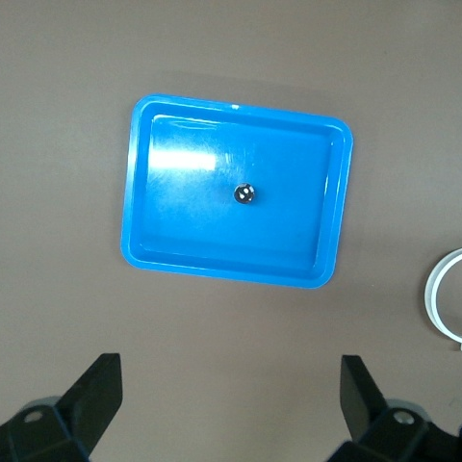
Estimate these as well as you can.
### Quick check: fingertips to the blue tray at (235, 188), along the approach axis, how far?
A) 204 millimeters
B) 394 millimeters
B) 394 millimeters

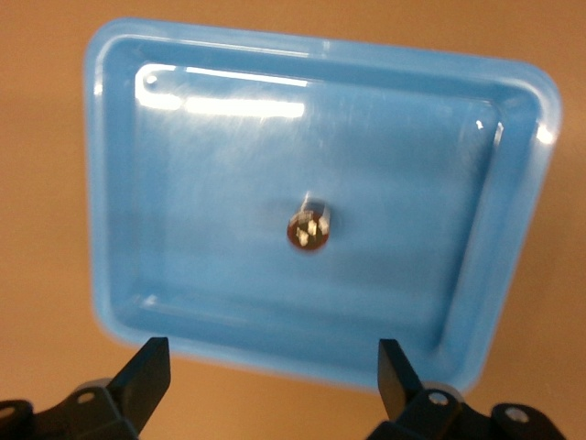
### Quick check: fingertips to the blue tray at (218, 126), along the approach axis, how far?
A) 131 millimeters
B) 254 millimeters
A) 131 millimeters

